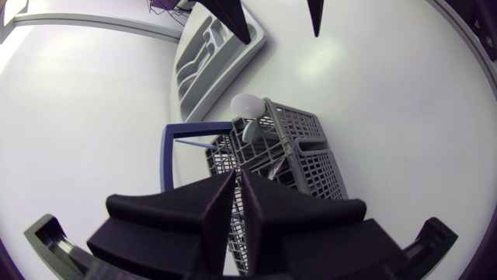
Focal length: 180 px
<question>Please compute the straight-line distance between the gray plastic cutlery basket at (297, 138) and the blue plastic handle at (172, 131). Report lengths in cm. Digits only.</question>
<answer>13.2</answer>
